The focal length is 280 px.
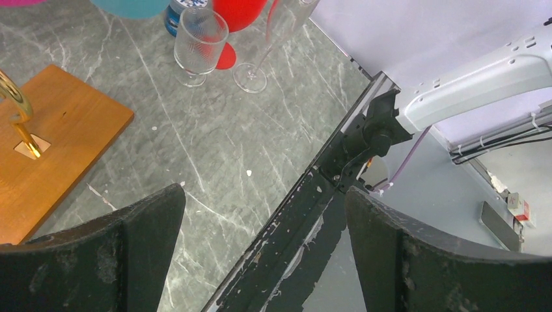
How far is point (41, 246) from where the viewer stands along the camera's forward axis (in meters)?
0.068

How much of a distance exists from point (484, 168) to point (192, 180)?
80.7cm

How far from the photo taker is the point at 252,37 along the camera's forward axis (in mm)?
577

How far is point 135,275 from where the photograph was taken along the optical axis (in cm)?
9.7

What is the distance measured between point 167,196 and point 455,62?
711 millimetres

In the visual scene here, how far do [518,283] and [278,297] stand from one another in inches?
15.70

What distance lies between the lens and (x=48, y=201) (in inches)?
12.33

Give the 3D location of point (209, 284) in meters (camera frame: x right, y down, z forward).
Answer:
(-0.087, 0.169, 0.372)

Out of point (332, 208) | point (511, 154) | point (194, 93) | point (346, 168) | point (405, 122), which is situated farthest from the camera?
point (511, 154)

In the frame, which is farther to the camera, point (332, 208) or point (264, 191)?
point (332, 208)

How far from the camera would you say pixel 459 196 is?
0.683m

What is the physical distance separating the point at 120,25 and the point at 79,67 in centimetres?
10.6

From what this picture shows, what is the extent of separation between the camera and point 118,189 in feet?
1.200

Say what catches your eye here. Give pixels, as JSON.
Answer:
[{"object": "clear glass", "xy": [198, 42]}, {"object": "red glass", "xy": [242, 12]}]

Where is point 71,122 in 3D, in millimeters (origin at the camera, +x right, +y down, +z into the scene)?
(-258, -45, 352)

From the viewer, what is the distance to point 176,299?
0.349 metres

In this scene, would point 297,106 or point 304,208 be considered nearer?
point 304,208

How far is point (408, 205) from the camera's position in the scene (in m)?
0.590
